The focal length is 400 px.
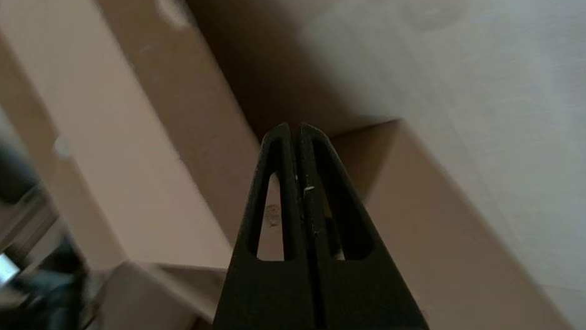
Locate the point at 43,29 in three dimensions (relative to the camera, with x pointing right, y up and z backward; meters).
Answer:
(-0.197, 0.107, -0.300)

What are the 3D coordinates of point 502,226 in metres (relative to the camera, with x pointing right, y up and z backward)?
(0.173, -0.051, -0.351)

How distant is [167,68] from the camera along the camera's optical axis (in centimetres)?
19.5

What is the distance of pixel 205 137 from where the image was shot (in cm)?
20.0

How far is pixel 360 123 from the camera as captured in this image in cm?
33.2

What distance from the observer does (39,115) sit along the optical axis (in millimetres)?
431

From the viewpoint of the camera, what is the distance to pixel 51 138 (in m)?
0.44

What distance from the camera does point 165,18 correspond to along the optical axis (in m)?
0.20

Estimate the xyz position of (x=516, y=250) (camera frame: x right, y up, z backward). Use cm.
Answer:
(19.3, -7.3, -36.7)

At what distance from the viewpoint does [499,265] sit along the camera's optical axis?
34.9 cm

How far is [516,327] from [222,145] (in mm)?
294

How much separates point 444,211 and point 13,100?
0.45m

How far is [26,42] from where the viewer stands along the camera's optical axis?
1.174 feet

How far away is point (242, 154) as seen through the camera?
0.21 m
